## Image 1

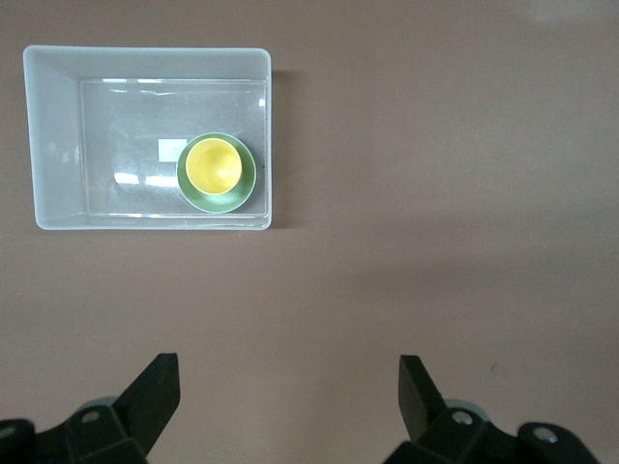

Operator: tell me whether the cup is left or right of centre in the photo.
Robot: left
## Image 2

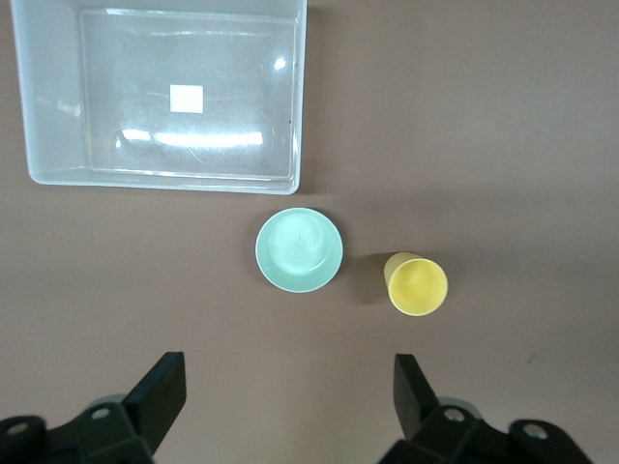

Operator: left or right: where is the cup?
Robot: right
